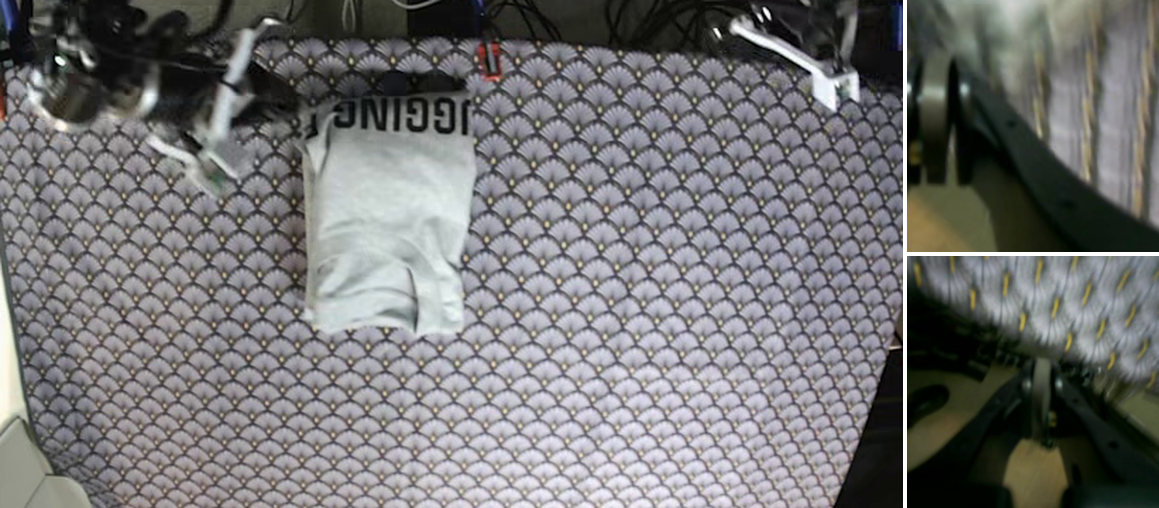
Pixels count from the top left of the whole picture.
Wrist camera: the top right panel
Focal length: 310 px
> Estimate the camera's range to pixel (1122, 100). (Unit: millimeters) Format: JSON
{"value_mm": 188}
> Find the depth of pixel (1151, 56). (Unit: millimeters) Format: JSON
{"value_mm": 185}
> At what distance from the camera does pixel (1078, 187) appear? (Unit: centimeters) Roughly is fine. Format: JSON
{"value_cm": 7}
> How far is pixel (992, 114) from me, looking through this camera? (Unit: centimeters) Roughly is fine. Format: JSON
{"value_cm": 9}
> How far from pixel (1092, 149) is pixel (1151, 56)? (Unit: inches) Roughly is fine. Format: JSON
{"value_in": 2}
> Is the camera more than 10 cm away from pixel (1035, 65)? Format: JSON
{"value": true}
